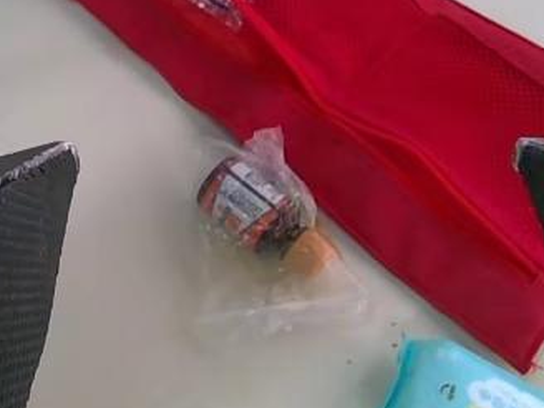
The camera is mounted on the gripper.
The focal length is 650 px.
how far away is the point at (218, 34) from the camera in this shot
(in m)
Answer: 0.347
Work out which of the point at (519, 52) and the point at (196, 141) is closer to the camera.
Answer: point at (196, 141)
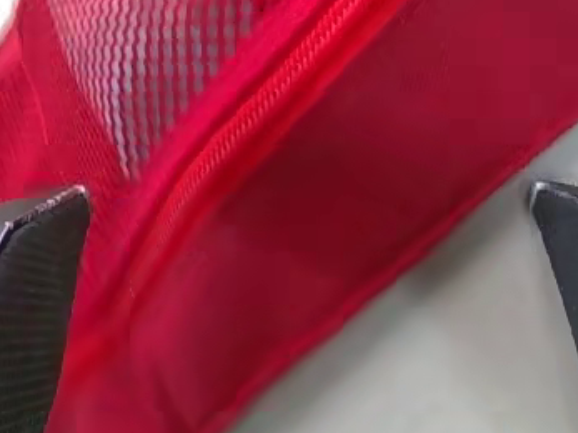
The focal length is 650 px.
how far away is the point at (175, 75) from the camera in this shot
(in m)
Answer: 0.127
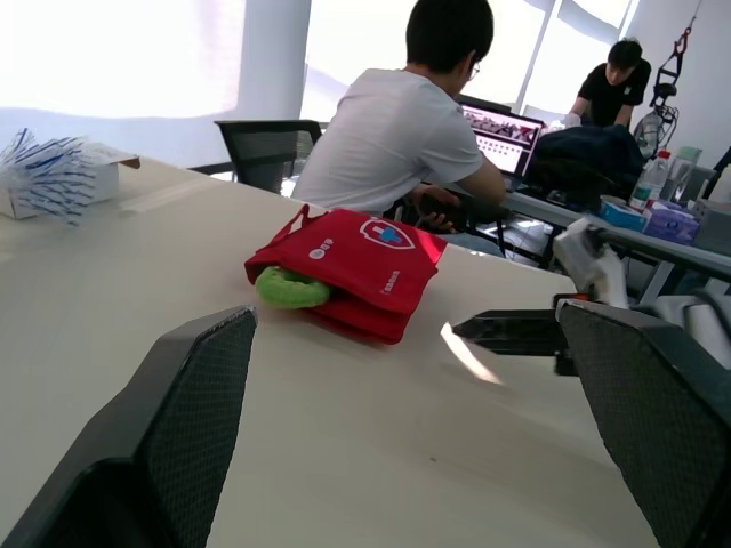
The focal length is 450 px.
how far away is the point at (7, 257) from the camera in this shot
(in m)
Answer: 0.402
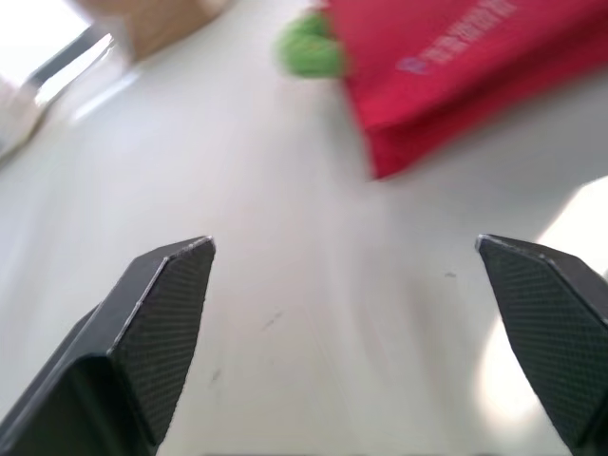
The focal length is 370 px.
how far away is the point at (423, 330) from the camera in this shot
(in m)
Answer: 0.139
